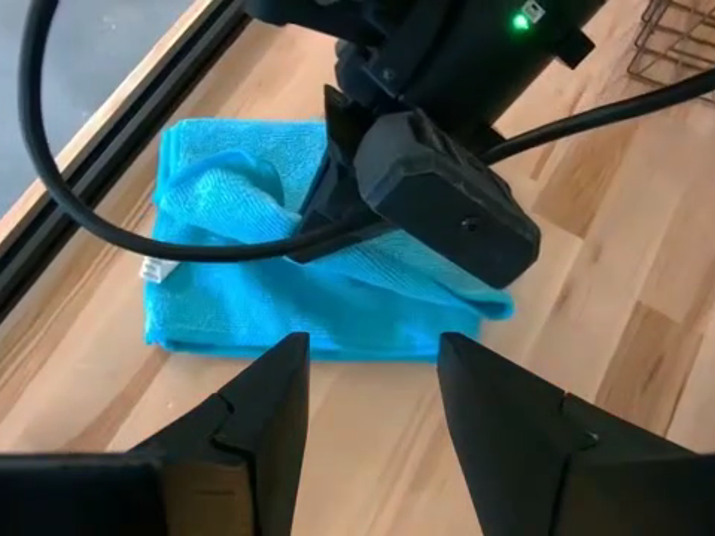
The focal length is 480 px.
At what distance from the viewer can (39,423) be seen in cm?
24.5

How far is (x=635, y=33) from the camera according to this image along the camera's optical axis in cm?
34.3

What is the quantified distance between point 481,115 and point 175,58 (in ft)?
0.69

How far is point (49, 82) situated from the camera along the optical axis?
1.19 m

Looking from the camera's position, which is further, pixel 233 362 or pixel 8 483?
pixel 233 362

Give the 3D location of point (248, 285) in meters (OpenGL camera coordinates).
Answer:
(-0.061, -0.009, -0.265)

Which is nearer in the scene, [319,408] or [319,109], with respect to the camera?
[319,408]

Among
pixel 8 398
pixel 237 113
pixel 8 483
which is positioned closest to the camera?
pixel 8 483

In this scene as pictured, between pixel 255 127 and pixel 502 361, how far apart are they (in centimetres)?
22.8

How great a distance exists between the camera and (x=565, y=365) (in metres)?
0.28

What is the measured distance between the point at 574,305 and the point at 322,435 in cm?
16.2

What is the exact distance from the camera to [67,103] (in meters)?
1.17

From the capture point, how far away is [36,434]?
0.24 metres

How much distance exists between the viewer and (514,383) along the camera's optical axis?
8.0 cm

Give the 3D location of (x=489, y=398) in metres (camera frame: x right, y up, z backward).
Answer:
(0.021, -0.021, -0.080)

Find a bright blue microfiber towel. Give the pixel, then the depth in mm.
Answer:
(252, 308), 262 mm

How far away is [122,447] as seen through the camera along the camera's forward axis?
24.6 cm

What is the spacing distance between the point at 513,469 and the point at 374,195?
0.08 metres

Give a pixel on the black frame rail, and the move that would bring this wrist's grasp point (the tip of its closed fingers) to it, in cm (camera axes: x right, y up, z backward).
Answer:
(35, 209), offset (-18.7, 5.3, -15.3)
